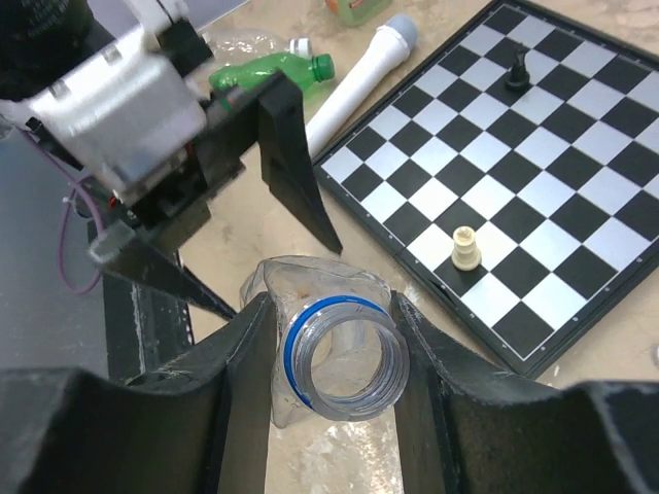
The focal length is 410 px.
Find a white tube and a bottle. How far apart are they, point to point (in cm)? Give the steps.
White tube: at (394, 40), depth ≈ 46.8 cm
Bottle: at (305, 72), depth ≈ 50.4 cm
Offset in the image plane ≈ 10.9 cm
Depth offset = 50.4 - 46.8 = 3.6 cm
Distance = sqrt(offset in the image plane^2 + depth offset^2) = sqrt(10.9^2 + 3.6^2) = 11.5 cm
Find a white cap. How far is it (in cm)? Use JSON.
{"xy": [299, 45], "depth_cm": 53.0}
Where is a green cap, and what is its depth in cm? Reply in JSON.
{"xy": [323, 64], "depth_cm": 49.3}
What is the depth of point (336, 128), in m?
0.48
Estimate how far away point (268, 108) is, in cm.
19.6
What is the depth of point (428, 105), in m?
0.44
